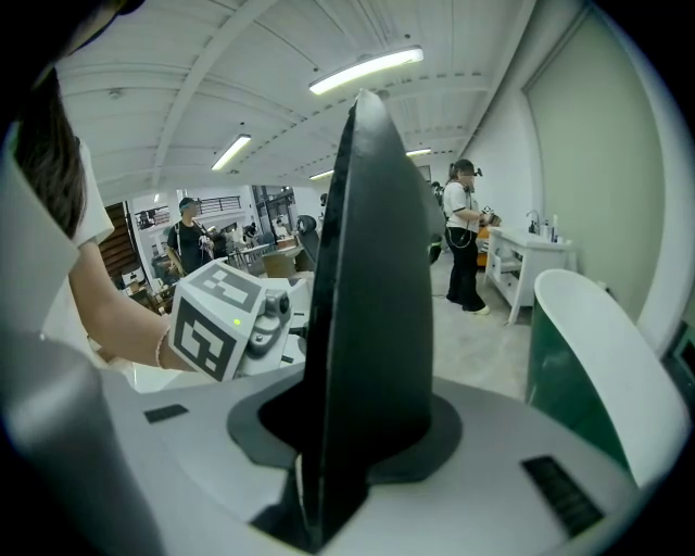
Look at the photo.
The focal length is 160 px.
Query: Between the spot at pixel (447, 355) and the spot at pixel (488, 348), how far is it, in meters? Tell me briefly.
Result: Just about 0.36 meters.
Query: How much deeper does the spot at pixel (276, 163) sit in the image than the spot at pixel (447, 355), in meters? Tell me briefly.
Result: By about 2.42 meters.
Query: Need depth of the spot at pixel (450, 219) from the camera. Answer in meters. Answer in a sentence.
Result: It's roughly 1.37 meters from the lens.
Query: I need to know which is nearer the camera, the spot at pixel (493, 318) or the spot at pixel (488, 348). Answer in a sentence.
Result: I'd say the spot at pixel (488, 348).
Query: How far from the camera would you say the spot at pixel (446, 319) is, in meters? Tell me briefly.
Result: About 1.46 meters from the camera.
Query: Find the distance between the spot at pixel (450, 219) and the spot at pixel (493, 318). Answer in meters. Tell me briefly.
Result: About 1.07 meters apart.
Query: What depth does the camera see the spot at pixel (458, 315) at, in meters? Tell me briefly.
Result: Close to 1.48 meters.
